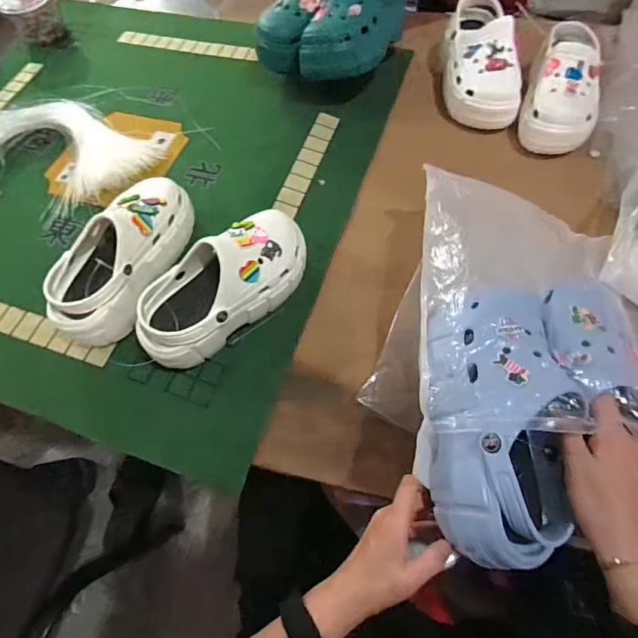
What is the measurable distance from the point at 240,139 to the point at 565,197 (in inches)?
20.72

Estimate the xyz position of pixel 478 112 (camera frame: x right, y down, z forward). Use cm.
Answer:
(25.5, -32.9, 67.5)

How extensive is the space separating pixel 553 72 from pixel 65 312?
0.76 meters

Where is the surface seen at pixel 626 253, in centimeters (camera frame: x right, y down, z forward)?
(38.0, -8.2, 52.3)

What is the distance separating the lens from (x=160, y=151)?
0.70 meters

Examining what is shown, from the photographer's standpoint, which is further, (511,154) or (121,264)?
(511,154)

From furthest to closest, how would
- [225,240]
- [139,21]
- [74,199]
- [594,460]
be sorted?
[139,21], [74,199], [225,240], [594,460]

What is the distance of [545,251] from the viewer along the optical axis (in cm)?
50.7

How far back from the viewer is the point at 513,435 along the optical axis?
34.4 centimetres

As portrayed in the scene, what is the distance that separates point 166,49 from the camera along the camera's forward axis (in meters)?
0.86

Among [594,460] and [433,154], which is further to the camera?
[433,154]

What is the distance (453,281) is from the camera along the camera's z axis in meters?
0.45

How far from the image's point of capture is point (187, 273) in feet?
1.76

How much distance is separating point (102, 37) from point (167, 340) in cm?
77.5

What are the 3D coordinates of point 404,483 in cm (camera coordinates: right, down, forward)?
(8.1, 15.5, 39.8)

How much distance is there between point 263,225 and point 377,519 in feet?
1.21

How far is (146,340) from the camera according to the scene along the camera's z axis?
0.50m

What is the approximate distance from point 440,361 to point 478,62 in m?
0.53

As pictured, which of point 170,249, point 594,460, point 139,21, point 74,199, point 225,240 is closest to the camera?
point 594,460

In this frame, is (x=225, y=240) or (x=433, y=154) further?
(x=433, y=154)

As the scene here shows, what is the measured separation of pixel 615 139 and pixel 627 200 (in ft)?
0.45

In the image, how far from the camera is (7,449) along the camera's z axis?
115.1 centimetres

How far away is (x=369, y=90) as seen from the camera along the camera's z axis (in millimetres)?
753
